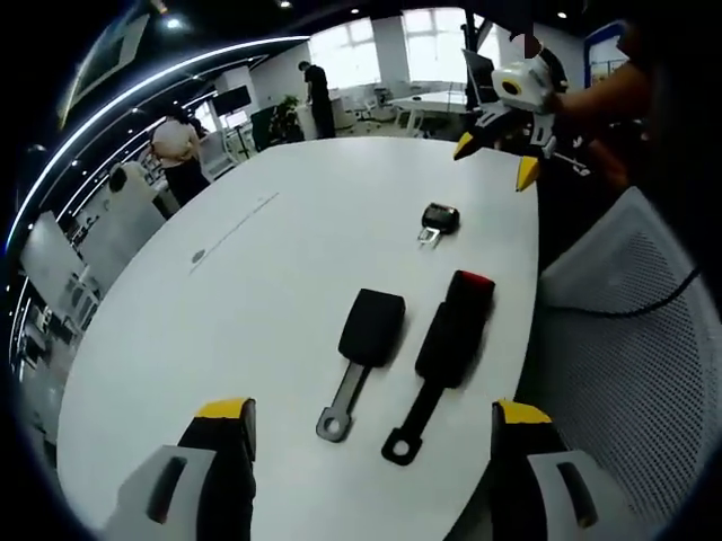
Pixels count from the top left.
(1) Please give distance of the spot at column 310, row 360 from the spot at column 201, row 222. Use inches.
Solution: 22.1in.
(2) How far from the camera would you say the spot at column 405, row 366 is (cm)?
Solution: 22.2cm.
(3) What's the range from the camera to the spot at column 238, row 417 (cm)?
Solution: 7.5cm.
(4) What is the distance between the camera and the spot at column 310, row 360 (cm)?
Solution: 24.0cm.
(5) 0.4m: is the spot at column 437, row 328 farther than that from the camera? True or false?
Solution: False.
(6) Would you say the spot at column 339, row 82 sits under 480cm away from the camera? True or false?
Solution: True.
